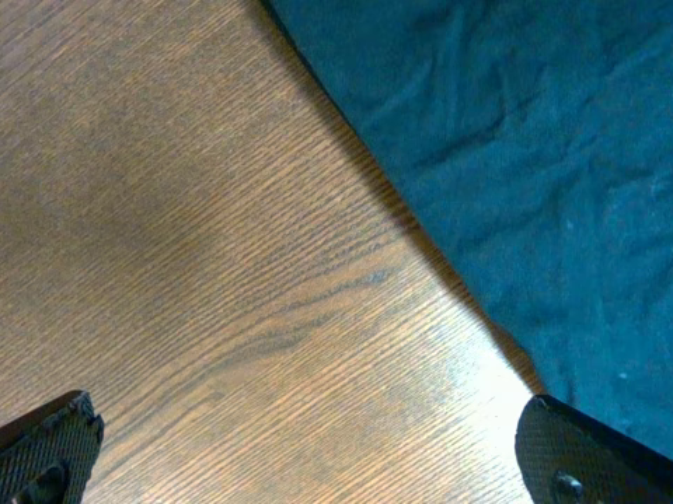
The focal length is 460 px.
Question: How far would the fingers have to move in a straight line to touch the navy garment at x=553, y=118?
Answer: 162 mm

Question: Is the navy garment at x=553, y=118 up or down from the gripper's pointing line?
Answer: up

